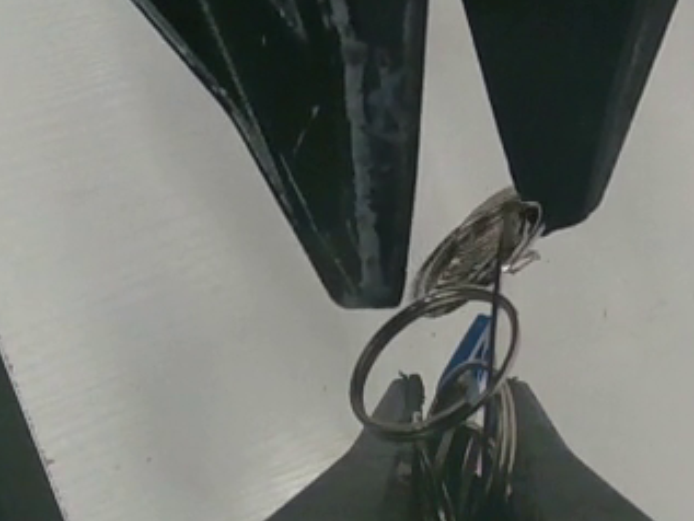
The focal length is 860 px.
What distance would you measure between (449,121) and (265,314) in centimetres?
10.6

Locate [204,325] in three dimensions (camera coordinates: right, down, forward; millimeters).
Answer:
(-52, 25, 330)

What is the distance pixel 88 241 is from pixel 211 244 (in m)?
0.043

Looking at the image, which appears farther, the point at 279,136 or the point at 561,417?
the point at 561,417

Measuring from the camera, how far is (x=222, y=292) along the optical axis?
0.332 metres

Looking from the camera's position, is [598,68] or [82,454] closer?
[598,68]

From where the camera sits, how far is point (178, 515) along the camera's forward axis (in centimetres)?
32.6

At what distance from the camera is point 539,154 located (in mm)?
123

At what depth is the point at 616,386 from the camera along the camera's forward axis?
0.349 m

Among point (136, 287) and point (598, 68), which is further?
point (136, 287)

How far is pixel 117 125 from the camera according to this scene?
0.330 metres

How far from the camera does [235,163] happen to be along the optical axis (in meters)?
0.335

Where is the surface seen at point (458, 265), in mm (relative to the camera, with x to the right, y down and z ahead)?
(19, 1, 145)

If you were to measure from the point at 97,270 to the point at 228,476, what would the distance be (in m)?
0.090

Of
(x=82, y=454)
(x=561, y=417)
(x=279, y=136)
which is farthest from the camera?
(x=561, y=417)

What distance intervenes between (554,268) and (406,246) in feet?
0.845

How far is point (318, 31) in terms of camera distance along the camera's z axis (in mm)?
87

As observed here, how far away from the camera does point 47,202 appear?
0.326m

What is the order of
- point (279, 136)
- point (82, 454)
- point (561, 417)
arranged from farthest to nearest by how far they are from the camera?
1. point (561, 417)
2. point (82, 454)
3. point (279, 136)

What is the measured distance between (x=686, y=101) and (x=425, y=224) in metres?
0.130

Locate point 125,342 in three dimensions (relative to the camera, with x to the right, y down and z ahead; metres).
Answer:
(-0.080, 0.031, 0.327)

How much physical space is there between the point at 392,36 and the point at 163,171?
259mm

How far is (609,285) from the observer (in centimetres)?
35.1
